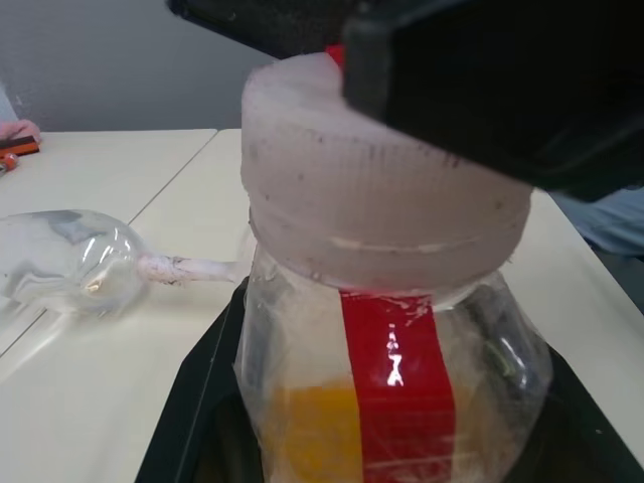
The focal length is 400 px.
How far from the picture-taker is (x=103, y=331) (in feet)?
0.838

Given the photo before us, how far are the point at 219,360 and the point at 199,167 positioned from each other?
456 millimetres

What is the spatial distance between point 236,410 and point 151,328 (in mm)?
220

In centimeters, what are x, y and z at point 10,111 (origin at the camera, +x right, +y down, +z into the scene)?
(-56.5, -23.6, 70.7)

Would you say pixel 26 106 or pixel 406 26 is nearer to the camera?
pixel 406 26

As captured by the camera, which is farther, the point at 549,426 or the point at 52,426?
the point at 52,426

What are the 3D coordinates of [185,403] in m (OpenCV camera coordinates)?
(-0.021, 0.024, 0.059)

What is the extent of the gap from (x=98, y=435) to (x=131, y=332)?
0.070 metres

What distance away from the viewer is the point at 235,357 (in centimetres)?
6.5

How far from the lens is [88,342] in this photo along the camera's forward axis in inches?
9.76

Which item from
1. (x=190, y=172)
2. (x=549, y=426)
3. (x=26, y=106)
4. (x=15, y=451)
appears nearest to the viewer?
(x=549, y=426)

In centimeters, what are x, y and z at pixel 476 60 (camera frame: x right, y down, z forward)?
(1.4, -1.7, 3.7)

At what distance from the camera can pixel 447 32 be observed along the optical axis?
0.119 feet

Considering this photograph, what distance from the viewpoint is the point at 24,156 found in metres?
0.564

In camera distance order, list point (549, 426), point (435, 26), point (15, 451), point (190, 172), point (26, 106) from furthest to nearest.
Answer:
point (26, 106) > point (190, 172) > point (15, 451) > point (549, 426) > point (435, 26)

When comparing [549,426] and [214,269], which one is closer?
[549,426]

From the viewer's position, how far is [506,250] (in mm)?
64

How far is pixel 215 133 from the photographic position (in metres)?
0.596

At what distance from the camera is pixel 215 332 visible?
0.070 m

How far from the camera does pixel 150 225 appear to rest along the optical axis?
0.369 meters

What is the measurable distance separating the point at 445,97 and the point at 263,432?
54 millimetres

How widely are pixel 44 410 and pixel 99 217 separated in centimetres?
11.4

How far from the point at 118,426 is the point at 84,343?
73mm
